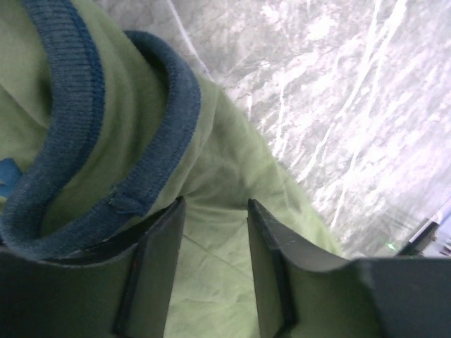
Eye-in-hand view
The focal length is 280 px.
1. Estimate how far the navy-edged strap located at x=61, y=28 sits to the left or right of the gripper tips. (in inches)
Left 1.6 in.
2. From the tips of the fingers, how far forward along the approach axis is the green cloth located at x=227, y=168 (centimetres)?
1.2 cm.
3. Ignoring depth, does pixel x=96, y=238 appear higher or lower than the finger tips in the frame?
Lower.
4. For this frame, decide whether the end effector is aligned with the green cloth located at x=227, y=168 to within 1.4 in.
Yep.
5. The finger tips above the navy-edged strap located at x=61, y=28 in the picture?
Nope.
